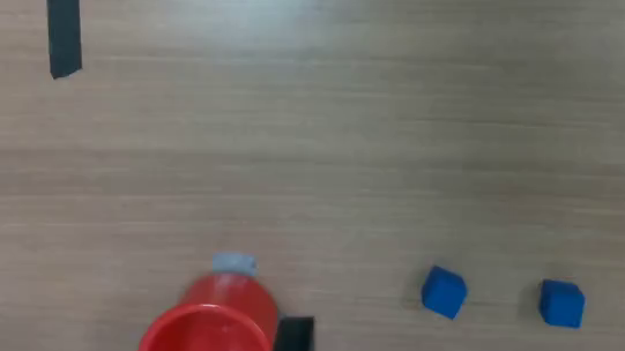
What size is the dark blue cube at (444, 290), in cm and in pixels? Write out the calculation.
Real size: about 3.2 cm
Edges: (434, 311), (453, 273)
Apparent size = sqrt((453 - 434)^2 + (311 - 273)^2) = 42 px
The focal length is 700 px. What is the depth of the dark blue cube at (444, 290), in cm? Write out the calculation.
Depth = focal length * real size / apparent size = 700 * 3.2 / 42 = 53.3 cm
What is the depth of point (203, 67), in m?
0.523
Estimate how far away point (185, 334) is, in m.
0.543
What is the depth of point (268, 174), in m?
0.537
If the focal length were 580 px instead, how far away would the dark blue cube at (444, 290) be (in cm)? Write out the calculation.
Depth = focal length * real size / apparent size = 580 * 3.2 / 42 = 44.2 cm
